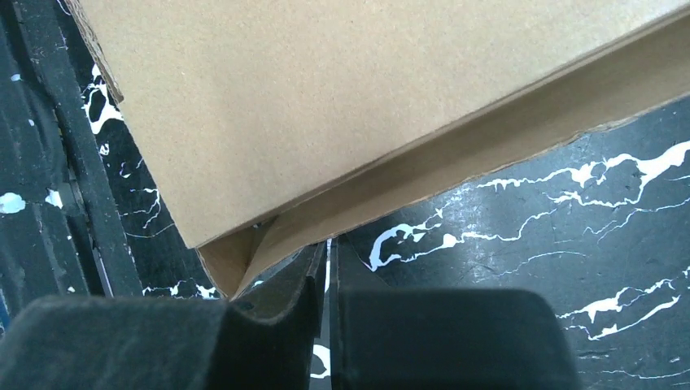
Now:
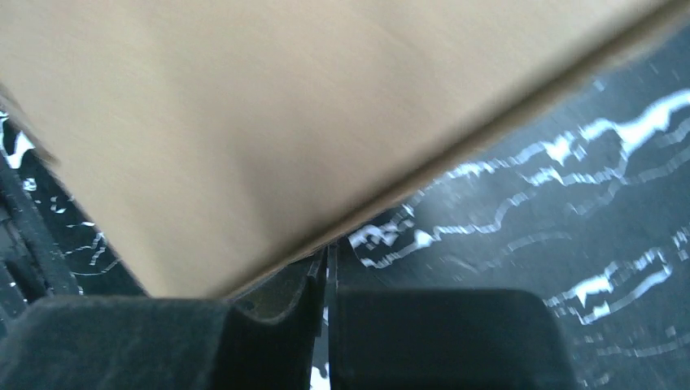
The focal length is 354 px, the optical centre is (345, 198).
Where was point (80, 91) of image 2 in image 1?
[189, 64]
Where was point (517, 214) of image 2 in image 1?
[537, 227]
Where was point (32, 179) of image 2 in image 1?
[106, 145]
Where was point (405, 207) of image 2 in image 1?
[435, 208]
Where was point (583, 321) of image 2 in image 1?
[590, 337]
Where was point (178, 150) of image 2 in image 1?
[262, 121]
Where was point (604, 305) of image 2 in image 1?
[613, 326]
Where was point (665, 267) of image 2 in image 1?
[673, 294]
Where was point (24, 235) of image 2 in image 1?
[84, 196]
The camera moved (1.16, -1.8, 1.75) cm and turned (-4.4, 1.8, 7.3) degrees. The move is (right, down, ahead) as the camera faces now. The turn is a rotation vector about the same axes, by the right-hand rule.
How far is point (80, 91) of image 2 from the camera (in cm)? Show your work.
Match in image 1: (189, 64)
Lens distortion: small
With the camera's turn undone = (189, 64) rotated by (4.4, -1.8, -7.3) degrees = (152, 53)
Shift in x = 152 − 80 = 72 px
Pixels from centre = 152 − 345 = -193 px
Depth = (focal length × move right − pixels from centre × move ahead) ÷ shift = (354 × 1.16 − (-193) × 1.75) ÷ 72 = (410.64 − (-337.75)) ÷ 72 = 748.39 ÷ 72 = 10.4 cm
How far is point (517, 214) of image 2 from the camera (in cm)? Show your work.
Match in image 1: (537, 227)
Lens distortion: small
With the camera's turn undone = (537, 227) rotated by (4.4, -1.8, -7.3) degrees = (523, 176)
Shift in y = 176 − 214 = -38 px
Pixels from centre = 176 − 198 = -22 px
Depth = (focal length × move down − pixels from centre × move ahead) ÷ shift = (354 × (-1.8) − (-22) × 1.75) ÷ (-38) = (-637.2 − (-38.5)) ÷ (-38) = -598.7 ÷ (-38) = 15.8 cm
